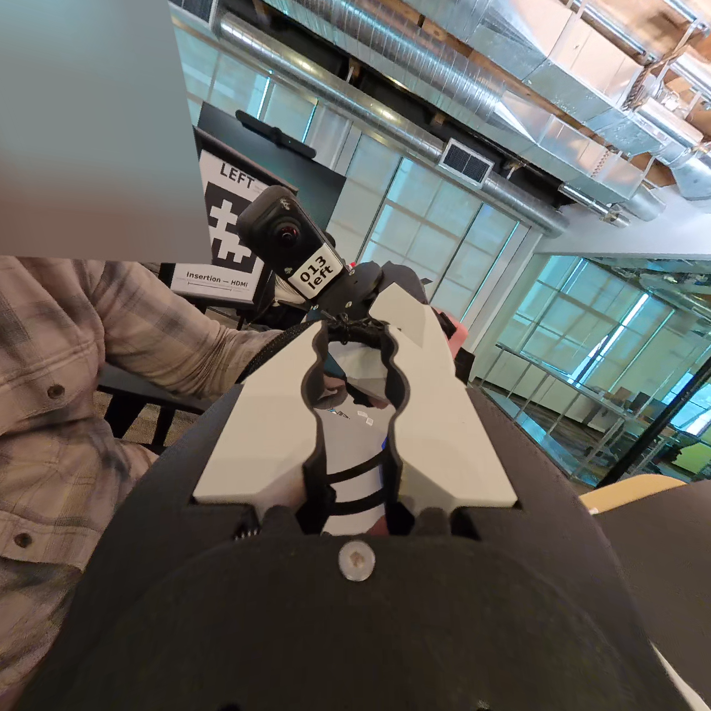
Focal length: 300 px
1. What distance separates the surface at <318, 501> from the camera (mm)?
Approx. 356 millimeters
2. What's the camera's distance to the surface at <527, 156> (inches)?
Approx. 121 inches
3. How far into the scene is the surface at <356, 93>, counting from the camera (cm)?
Approx. 378 centimeters
